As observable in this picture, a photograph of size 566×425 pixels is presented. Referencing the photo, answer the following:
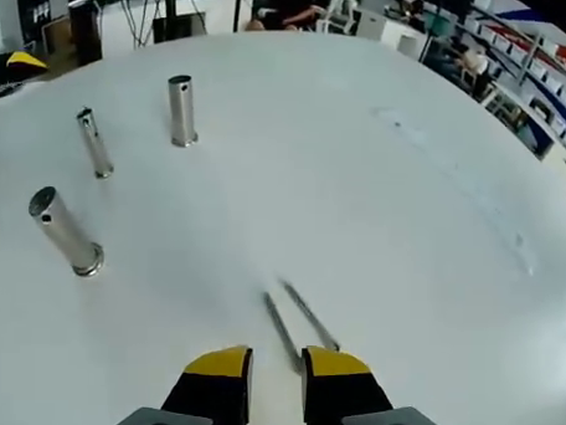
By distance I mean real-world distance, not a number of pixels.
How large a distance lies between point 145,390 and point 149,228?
0.349 feet

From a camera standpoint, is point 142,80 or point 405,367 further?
point 142,80

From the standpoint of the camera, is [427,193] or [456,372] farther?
[427,193]

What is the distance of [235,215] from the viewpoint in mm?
182

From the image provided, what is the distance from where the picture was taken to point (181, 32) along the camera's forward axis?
177.9 centimetres

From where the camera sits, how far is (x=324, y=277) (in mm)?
162

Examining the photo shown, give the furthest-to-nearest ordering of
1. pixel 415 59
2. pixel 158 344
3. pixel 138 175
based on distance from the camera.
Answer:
1. pixel 415 59
2. pixel 138 175
3. pixel 158 344

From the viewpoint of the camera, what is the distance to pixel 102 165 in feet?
0.583

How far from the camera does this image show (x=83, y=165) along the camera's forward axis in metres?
0.191

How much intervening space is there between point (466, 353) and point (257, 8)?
252.8cm

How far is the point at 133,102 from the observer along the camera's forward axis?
268mm

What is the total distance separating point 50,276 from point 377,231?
24.5 cm

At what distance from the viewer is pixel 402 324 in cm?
14.9

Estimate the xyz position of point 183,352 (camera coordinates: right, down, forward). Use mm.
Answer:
(-53, 74, 119)

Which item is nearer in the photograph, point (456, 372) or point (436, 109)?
point (456, 372)

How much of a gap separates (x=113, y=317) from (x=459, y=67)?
425.4cm

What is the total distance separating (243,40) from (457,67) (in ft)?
12.436

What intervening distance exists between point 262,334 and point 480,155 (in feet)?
1.430

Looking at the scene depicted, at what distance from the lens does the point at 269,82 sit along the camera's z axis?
1.101 ft

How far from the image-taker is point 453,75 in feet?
9.017

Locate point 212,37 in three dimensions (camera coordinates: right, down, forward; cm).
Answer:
(-14.8, -39.8, 48.4)

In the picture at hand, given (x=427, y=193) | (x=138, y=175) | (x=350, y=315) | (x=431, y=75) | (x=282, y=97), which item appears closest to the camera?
(x=350, y=315)

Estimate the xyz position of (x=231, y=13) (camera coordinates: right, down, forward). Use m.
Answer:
(-0.348, -1.516, 1.537)
